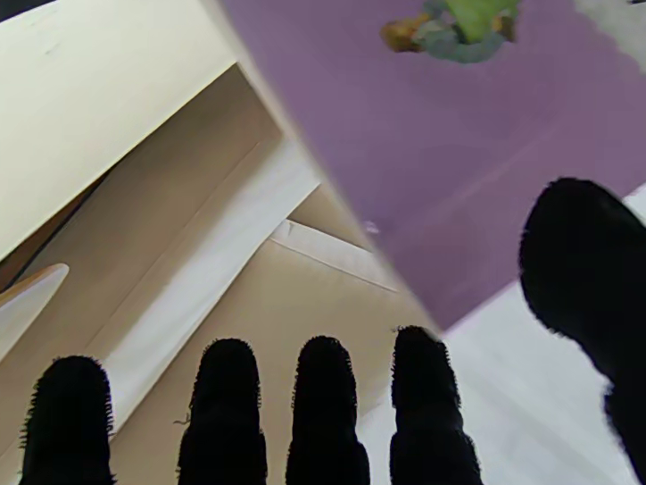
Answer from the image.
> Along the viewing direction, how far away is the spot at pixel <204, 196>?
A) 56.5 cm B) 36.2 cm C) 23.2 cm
A
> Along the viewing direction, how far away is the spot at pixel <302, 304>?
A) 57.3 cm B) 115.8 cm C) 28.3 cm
A
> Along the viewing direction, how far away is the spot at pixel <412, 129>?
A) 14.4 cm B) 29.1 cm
A
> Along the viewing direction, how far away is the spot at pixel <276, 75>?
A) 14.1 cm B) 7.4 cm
A
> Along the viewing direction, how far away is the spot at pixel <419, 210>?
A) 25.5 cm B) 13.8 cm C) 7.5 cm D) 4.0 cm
B
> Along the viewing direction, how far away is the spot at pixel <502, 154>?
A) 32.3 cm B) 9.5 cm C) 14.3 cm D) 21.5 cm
C
